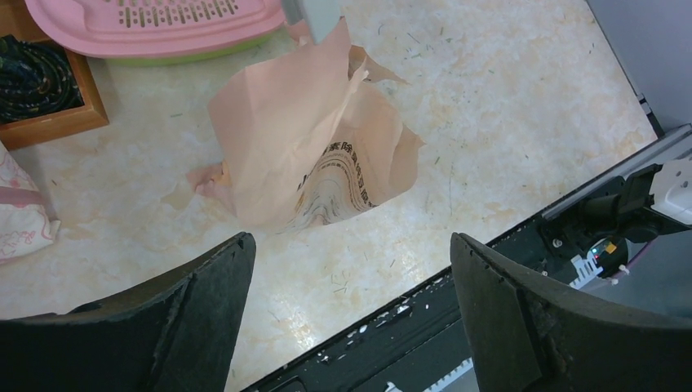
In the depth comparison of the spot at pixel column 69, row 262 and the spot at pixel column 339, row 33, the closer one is the spot at pixel column 339, row 33.
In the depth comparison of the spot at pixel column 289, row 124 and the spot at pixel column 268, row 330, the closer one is the spot at pixel column 289, row 124.
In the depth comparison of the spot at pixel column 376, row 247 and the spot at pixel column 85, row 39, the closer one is the spot at pixel column 85, row 39.
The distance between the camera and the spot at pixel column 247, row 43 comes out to 455 mm.
